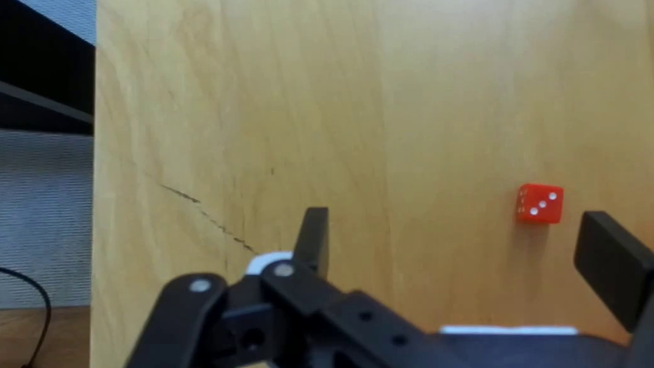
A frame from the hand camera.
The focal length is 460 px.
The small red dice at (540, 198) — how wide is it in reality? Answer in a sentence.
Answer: Width-wise, the small red dice at (540, 198) comes in at 1.8 centimetres.
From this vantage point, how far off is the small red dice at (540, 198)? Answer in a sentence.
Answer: The camera is separated from the small red dice at (540, 198) by 19.6 centimetres.
